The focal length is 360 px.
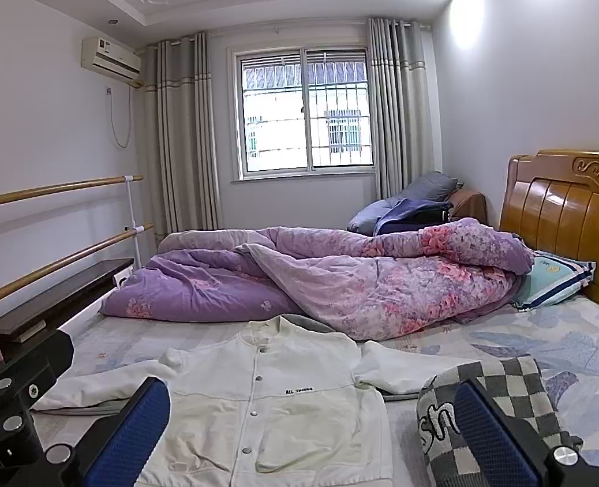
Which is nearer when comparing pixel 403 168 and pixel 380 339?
pixel 380 339

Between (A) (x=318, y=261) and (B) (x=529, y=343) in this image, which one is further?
(A) (x=318, y=261)

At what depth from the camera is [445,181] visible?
289.0 cm

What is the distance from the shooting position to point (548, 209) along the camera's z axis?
1.457 m

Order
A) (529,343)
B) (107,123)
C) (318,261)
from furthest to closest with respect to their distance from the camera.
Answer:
(107,123) → (318,261) → (529,343)

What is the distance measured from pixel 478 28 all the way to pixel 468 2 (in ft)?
1.057

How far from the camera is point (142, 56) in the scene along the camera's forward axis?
3344mm

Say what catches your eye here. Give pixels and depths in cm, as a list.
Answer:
- folded grey-and-white checkered garment [450,454]: 45.0 cm

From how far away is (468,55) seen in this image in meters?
2.519

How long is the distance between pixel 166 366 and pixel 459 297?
91.7 centimetres

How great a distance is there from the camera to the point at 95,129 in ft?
9.083

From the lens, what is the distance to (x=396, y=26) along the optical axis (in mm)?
3246

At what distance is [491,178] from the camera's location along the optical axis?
2411 millimetres

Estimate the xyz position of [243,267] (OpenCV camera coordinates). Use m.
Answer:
(-0.234, 0.098, 1.463)

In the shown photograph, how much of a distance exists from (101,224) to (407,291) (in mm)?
2813

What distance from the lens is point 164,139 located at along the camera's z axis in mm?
3494

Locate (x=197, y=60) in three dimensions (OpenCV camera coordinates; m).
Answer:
(-1.098, -2.001, 3.354)

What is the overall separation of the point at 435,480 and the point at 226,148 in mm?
3652
